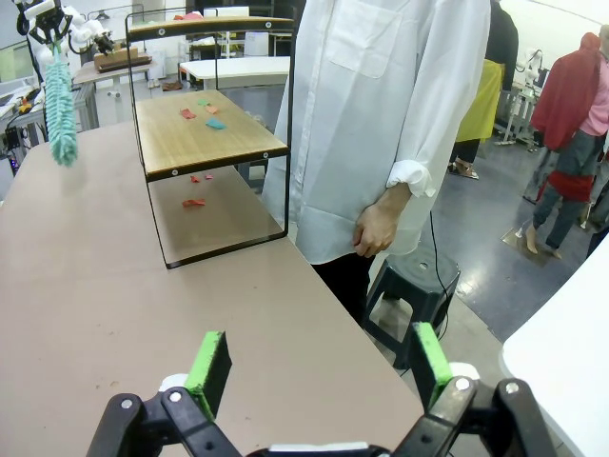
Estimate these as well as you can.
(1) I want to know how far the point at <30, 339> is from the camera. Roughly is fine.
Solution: 360 mm
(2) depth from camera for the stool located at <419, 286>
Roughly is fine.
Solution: 1193 mm
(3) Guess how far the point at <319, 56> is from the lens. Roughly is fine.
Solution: 577 mm
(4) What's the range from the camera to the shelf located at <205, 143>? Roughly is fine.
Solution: 488 mm
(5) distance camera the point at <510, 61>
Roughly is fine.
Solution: 2194 mm
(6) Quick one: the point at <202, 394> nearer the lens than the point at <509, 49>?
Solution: Yes
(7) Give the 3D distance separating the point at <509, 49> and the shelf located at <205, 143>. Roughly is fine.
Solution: 2842 mm
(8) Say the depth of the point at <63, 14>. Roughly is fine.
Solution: 579 mm
